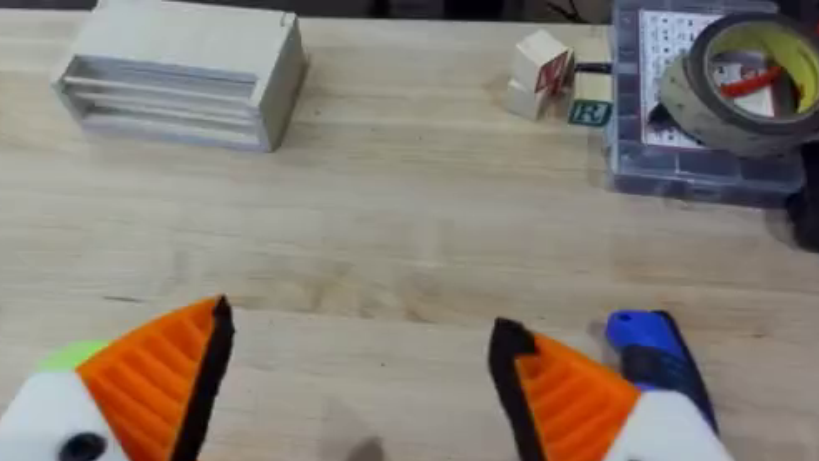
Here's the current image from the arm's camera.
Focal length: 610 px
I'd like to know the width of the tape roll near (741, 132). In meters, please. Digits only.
0.111
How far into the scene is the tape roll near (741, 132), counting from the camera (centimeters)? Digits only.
41.9
